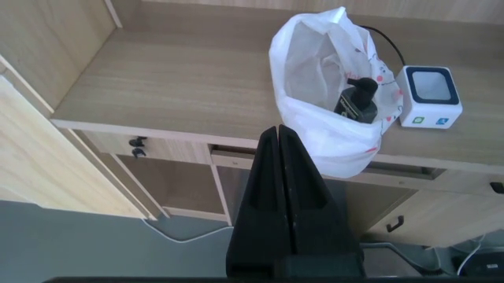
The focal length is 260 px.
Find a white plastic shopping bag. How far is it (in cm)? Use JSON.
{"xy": [316, 134], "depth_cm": 42.1}
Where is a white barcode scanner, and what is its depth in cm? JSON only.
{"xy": [431, 96], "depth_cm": 48.7}
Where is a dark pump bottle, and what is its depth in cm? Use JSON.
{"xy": [358, 98], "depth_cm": 41.1}
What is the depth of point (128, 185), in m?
0.830
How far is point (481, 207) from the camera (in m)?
0.666
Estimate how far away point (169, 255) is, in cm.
104.3
